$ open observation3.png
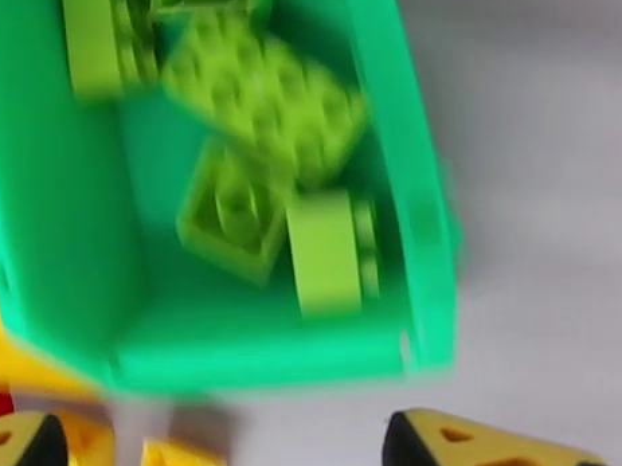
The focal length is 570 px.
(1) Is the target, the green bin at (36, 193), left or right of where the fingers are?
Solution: Left
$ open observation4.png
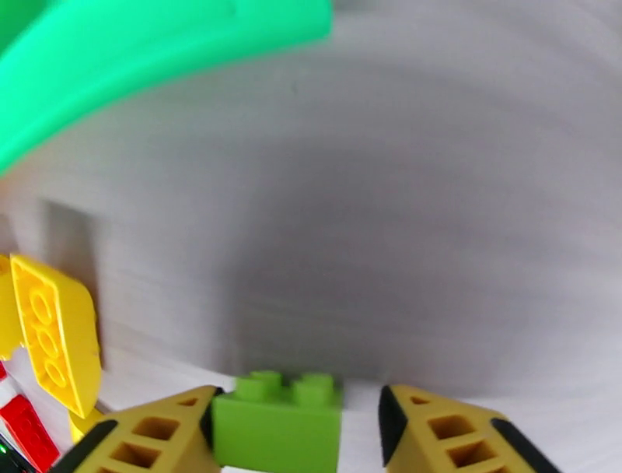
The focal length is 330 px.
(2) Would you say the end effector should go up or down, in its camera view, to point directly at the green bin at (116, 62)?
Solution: Up
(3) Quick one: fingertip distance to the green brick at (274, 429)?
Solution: About 2.3 cm
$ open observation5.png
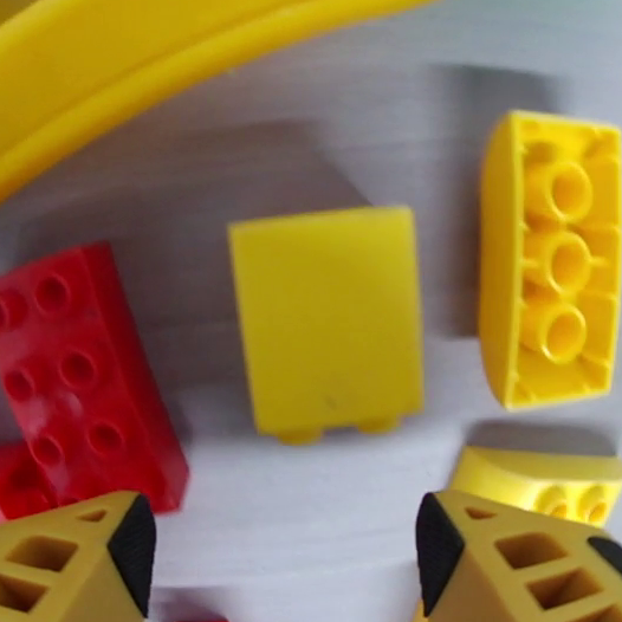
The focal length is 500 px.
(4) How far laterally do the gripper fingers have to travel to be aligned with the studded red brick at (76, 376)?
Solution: 4.3 cm to the left
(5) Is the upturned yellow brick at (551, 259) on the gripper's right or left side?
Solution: Right
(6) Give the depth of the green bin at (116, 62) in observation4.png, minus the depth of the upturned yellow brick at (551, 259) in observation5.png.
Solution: -5.1 cm
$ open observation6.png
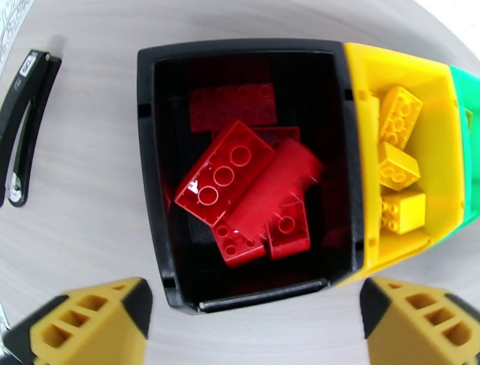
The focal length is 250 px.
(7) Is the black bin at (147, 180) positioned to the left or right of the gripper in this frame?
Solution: Left
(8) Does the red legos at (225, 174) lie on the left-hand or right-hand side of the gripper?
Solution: Left
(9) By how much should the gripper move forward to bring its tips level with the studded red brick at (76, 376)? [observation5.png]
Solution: About 2.0 cm
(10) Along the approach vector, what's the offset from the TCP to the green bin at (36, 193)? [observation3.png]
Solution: About 8.1 cm
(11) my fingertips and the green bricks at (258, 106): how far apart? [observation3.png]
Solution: About 10.7 cm
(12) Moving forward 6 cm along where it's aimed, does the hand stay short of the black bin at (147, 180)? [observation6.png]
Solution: No
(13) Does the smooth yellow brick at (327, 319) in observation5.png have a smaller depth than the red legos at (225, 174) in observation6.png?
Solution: Yes
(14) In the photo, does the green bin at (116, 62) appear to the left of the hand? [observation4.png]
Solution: Yes
